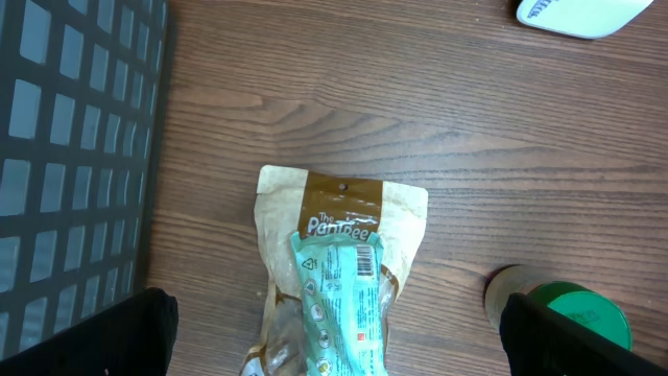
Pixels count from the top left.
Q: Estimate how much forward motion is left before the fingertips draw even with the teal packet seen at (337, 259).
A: About 14 cm.
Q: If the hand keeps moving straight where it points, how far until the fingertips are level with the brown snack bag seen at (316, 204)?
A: About 19 cm.
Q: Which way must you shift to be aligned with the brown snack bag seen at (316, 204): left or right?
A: Left.
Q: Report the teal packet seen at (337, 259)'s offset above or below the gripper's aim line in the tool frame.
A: Down 9 cm.
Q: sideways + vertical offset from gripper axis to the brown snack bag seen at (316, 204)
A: Left 2 cm, down 7 cm.
